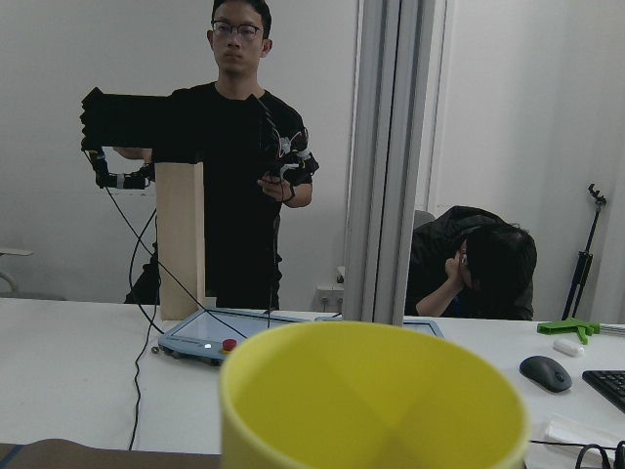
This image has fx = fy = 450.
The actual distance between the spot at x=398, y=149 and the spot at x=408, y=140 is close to 1.3 cm.
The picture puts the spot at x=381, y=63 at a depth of 41.2 cm.
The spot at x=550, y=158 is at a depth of 231.7 cm.
